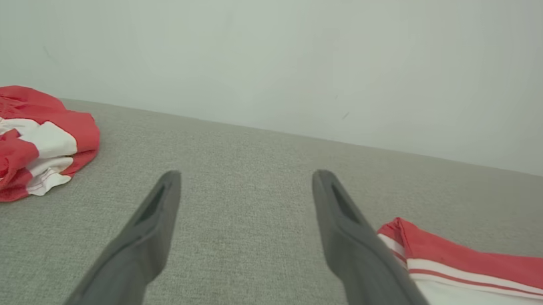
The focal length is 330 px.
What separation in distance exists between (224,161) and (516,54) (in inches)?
26.36

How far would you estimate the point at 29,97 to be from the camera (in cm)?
36.2

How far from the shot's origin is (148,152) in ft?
1.161

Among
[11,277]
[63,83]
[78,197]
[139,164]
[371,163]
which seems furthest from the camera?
[63,83]

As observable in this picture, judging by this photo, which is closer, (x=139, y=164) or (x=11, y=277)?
(x=11, y=277)

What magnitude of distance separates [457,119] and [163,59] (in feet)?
2.060

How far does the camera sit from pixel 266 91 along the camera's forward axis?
652 millimetres

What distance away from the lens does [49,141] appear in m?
0.270

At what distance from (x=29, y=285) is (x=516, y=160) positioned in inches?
38.11

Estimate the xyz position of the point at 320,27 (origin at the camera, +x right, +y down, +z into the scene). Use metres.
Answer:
(0.090, -0.229, 0.615)

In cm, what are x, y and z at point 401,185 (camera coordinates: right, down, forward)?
(16.7, 4.2, 42.6)

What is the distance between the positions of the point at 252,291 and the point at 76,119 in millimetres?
265

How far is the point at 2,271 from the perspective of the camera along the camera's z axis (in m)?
0.193

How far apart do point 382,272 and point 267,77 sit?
1.952 ft

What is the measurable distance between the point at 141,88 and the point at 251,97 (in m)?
0.216

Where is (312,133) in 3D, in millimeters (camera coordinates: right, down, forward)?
(87, -41, 704)

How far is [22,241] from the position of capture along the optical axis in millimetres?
215

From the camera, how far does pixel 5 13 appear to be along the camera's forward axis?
525mm

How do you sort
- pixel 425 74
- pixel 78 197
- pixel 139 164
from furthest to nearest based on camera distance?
pixel 425 74 > pixel 139 164 > pixel 78 197

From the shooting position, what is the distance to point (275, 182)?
354 mm

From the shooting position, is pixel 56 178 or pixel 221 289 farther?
pixel 56 178

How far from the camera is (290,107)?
0.672 m

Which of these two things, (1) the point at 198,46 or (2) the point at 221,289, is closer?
(2) the point at 221,289
